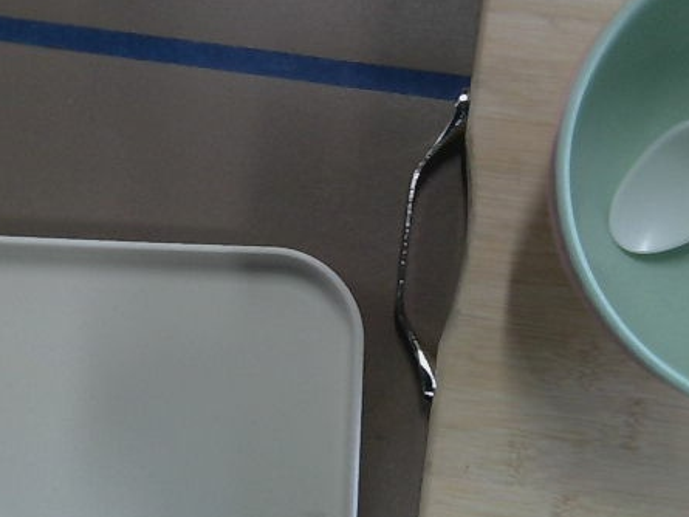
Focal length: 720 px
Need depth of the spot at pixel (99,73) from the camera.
It's about 28.7 cm away.
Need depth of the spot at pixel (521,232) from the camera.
It's about 25.6 cm away.
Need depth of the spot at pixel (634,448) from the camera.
It's about 25.3 cm away.
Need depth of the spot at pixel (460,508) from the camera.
It's about 26.1 cm away.
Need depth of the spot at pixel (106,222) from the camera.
It's about 28.7 cm away.
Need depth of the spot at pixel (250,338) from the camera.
It's about 28.2 cm away.
